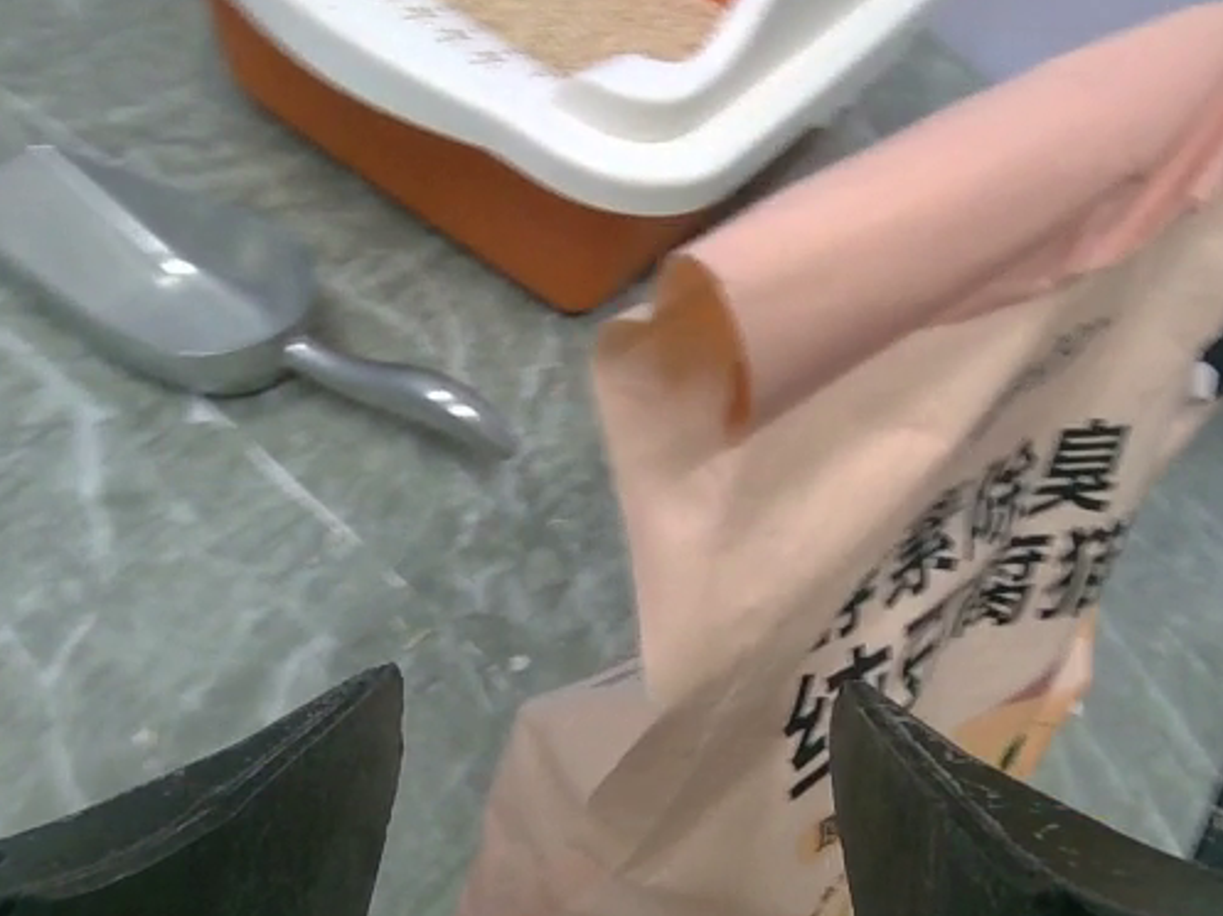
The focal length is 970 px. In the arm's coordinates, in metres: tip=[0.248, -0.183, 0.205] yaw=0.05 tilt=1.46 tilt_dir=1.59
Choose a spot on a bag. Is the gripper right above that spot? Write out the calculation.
Bag: pixel (894, 405)
Spot straight below the gripper: (615, 699)
Gap right in the picture ≈ 0.022 m
Gap up in the picture ≈ 0.018 m
Picture right, in the arm's axes = (cos(yaw), sin(yaw)) = (cos(0.05), sin(0.05)) = (0.999, 0.050)
Picture up, in the arm's axes = (-sin(yaw), cos(yaw)) = (-0.050, 0.999)
Move = gap right × picture right + gap up × picture up = 0.022 × (0.999, 0.050) + 0.018 × (-0.050, 0.999) = (0.021, 0.019) m
Target = tip + move = (0.248, -0.183) + (0.021, 0.019) = (0.269, -0.164) m
Length of the move = √(0.021² + 0.019²) = 0.028 m
Lined up (within 0.02 m)? 0.028 ≥ 0.02, so no
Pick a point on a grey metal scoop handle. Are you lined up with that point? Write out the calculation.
Grey metal scoop handle: pixel (419, 395)
Spot straight below the gripper: (615, 699)
Gap right in the picture ≈ -0.049 m
Gap up in the picture ≈ 0.185 m
Picture right, in the arm's axes = (cos(yaw), sin(yaw)) = (cos(0.05), sin(0.05)) = (0.999, 0.050)
Picture up, in the arm's axes = (-sin(yaw), cos(yaw)) = (-0.050, 0.999)
Move = gap right × picture right + gap up × picture up = -0.049 × (0.999, 0.050) + 0.185 × (-0.050, 0.999) = (-0.058, 0.182) m
Target = tip + move = (0.248, -0.183) + (-0.058, 0.182) = (0.190, -0.001) m
Length of the move = √((-0.058)² + 0.182²) = 0.191 m
Lined up (within 0.02 m)? 0.191 ≥ 0.02, so no
